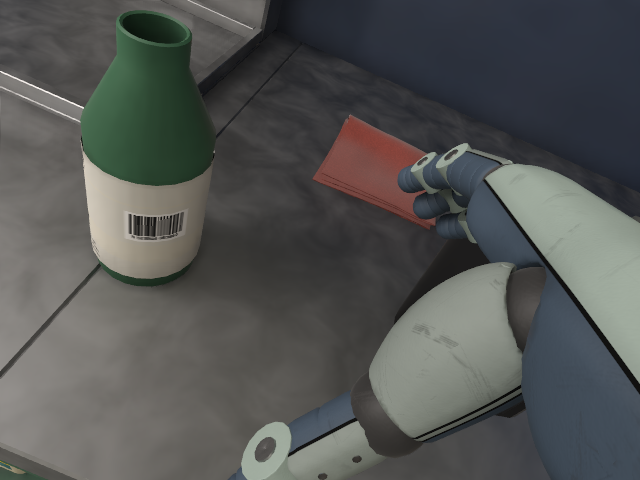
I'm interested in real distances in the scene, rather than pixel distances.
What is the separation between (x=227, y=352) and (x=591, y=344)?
311mm

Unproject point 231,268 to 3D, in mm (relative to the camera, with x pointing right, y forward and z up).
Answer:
(-80, 395, -26)

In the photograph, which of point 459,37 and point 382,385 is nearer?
point 382,385

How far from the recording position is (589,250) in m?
0.07

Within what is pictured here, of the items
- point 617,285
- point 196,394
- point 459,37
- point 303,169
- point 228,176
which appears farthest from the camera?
point 459,37

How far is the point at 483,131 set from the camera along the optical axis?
74.0 cm

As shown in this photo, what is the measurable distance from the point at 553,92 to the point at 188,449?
725 millimetres

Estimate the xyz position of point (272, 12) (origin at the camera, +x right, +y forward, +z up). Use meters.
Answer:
(-0.075, 0.690, 0.359)

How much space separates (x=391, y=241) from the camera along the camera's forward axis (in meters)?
0.48

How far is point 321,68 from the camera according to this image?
711 mm

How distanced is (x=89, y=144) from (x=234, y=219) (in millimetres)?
182

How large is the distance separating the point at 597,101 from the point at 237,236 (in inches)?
24.60

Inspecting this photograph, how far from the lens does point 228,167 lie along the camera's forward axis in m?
0.48

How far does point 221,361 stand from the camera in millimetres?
335

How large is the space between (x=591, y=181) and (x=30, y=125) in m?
0.81

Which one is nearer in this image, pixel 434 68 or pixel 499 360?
pixel 499 360

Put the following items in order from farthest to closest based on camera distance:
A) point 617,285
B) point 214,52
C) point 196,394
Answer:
point 214,52 → point 196,394 → point 617,285

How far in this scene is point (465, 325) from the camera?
0.08m

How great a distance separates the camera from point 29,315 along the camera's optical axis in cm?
31.4

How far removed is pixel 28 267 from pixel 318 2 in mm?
594

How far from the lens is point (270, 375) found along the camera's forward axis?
339mm

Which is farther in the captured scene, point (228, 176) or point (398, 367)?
point (228, 176)

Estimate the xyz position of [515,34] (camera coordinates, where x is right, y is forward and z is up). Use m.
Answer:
(0.297, 0.663, 0.312)
